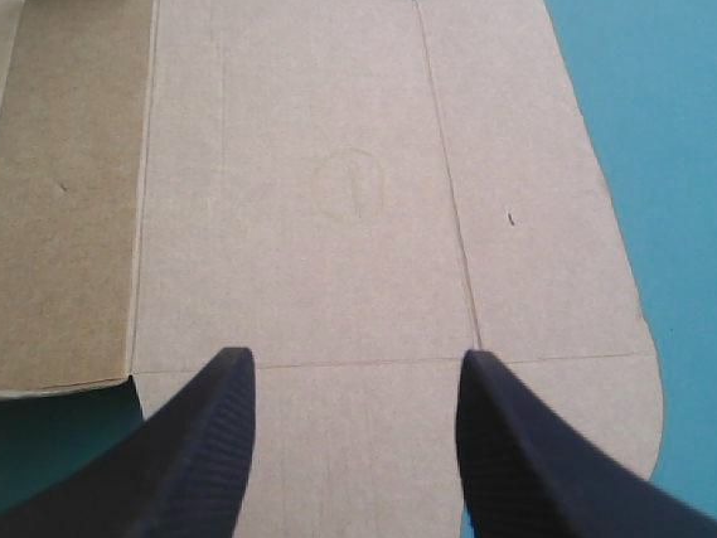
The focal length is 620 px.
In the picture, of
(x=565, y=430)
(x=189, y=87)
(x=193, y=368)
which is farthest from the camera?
(x=189, y=87)

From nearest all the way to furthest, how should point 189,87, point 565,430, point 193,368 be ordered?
point 565,430 < point 193,368 < point 189,87

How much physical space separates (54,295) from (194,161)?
11.0 centimetres

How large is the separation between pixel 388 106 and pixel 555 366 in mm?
194

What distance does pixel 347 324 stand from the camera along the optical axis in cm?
34.6

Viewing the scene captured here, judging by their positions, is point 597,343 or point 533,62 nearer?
point 597,343

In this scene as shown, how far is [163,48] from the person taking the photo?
0.415 meters

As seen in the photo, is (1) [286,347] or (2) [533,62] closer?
(1) [286,347]

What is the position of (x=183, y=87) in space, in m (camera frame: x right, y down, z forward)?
(-0.115, -0.119, 0.403)

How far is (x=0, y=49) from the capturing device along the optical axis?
0.408 meters

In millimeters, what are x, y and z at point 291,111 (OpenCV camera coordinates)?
(-44, -103, 402)

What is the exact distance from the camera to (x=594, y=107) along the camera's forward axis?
0.426m

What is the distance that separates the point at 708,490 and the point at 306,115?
1.013ft

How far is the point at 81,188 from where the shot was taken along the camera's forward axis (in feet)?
1.194

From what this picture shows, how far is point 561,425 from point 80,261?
312 millimetres

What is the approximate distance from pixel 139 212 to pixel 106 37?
0.144 meters

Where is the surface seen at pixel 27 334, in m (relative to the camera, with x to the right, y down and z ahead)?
(-0.172, 0.034, 0.326)

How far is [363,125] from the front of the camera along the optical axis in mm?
403

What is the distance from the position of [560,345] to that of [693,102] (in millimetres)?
215

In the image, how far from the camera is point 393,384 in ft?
1.097

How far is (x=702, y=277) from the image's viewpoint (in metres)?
0.378

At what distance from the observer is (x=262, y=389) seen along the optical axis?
1.067 feet
